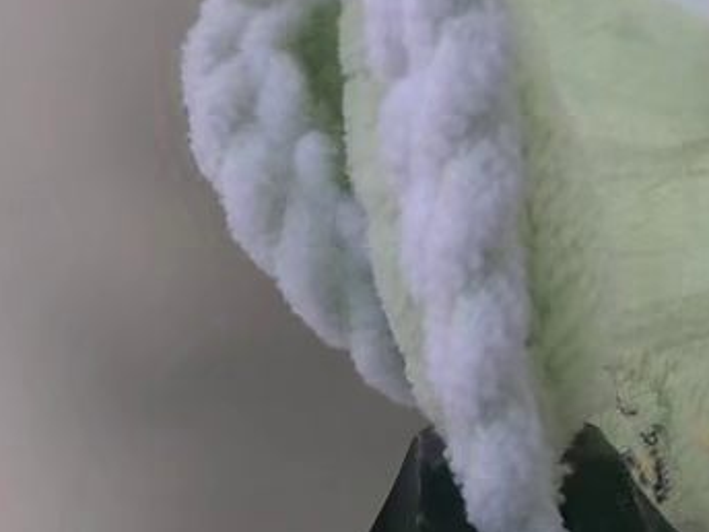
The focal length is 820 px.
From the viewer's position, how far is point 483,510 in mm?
64

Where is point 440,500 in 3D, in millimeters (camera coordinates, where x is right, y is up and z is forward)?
(7, -20, 66)

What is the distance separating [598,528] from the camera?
0.209 feet

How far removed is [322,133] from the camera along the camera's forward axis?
0.264 feet

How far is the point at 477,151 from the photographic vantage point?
0.064m

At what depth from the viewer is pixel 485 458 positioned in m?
0.065

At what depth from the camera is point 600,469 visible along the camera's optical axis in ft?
0.225

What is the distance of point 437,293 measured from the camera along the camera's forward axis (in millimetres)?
66

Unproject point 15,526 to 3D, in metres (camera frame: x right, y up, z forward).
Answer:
(-0.063, -0.049, 0.151)

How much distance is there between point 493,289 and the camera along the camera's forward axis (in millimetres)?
64

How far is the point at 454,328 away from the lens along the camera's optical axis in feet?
0.215

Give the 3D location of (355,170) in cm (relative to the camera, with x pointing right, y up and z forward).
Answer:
(0.0, 0.8, 7.4)
